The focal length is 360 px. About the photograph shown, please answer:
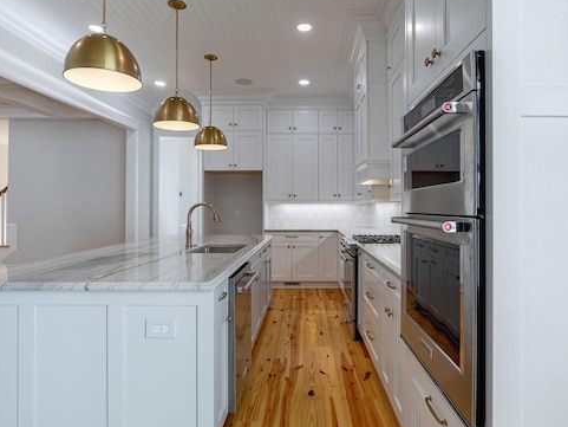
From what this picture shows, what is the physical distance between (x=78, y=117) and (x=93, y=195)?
4.12ft

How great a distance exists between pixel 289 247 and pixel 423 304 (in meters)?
4.08

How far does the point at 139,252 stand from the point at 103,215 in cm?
384

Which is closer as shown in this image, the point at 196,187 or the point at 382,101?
the point at 382,101

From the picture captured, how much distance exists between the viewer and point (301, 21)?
3285 mm

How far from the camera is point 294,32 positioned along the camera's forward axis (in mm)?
3499

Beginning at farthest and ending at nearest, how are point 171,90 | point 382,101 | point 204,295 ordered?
1. point 171,90
2. point 382,101
3. point 204,295

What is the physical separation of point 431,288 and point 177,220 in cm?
571

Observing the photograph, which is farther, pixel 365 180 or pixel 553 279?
pixel 365 180

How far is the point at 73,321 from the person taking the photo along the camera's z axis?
1.70 meters

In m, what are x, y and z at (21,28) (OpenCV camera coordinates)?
(-2.31, -1.63, 3.24)

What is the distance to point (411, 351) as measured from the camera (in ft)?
4.86

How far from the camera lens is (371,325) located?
2.70 meters

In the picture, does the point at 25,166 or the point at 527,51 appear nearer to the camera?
the point at 527,51

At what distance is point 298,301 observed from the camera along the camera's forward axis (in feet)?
15.8

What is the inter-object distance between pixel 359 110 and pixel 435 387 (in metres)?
3.29

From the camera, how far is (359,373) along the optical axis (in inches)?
108

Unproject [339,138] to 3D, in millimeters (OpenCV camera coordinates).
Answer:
(871, -1166, 5591)

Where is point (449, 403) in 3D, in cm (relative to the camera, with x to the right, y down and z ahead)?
(50, 58, 111)

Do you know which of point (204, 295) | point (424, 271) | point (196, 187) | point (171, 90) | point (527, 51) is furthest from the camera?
point (196, 187)

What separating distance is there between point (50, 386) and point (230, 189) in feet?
15.5

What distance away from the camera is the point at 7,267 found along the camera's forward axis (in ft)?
6.70

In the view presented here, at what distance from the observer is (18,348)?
171cm
